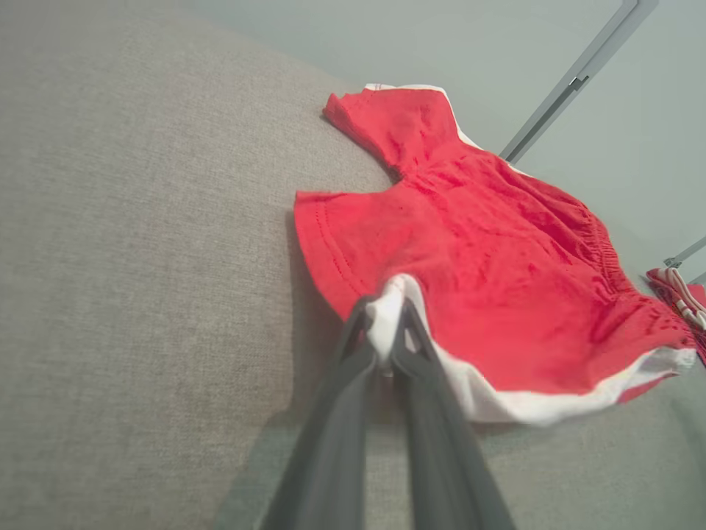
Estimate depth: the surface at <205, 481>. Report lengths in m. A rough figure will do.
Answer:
Approx. 0.13 m.
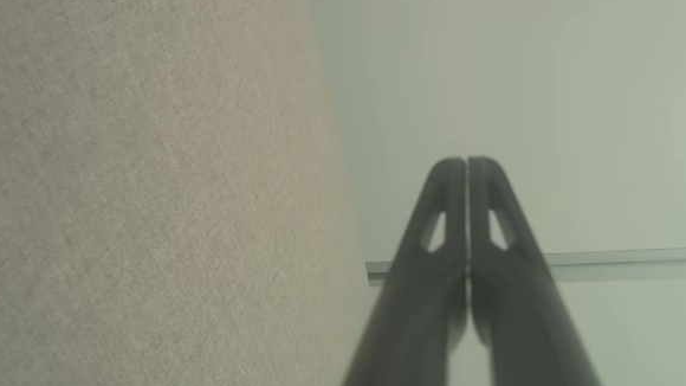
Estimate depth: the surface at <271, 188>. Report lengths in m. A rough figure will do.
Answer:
Approx. 0.36 m.
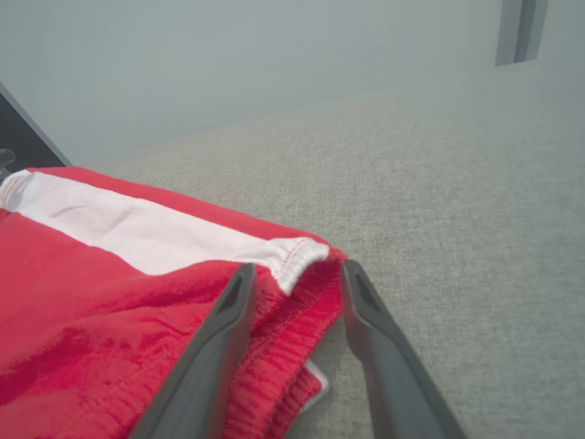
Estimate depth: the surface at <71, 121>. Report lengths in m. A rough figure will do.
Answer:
Approx. 0.64 m.
